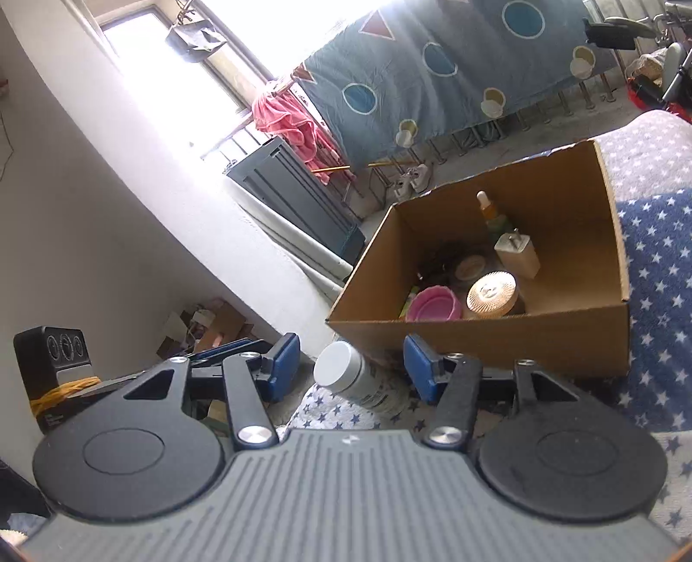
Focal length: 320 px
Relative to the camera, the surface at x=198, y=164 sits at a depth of 1213 millimeters.
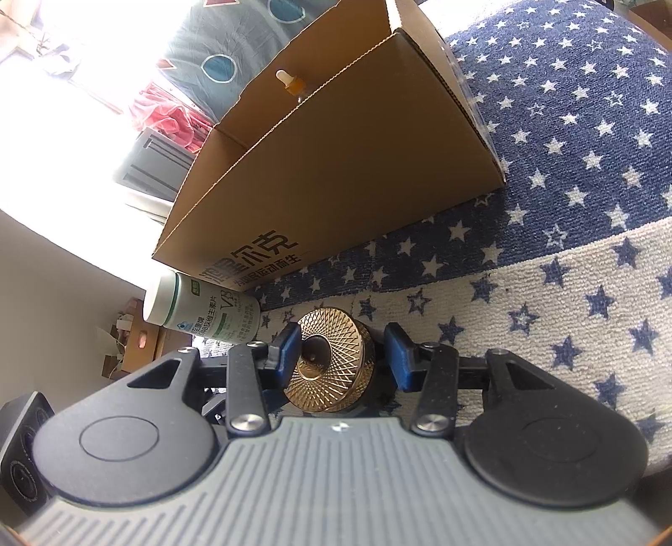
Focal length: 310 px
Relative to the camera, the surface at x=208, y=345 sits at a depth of 384 millimeters.
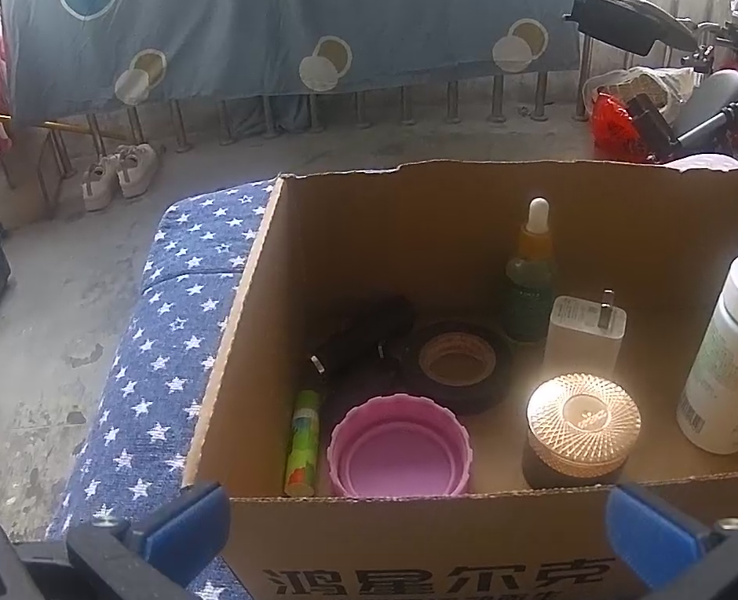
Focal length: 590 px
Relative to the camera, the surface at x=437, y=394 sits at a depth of 318 millimeters.
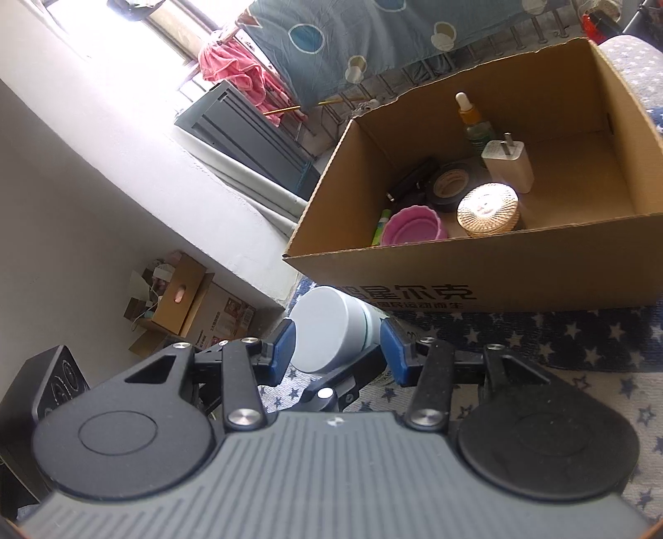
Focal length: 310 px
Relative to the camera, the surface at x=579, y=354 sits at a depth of 181 millimeters.
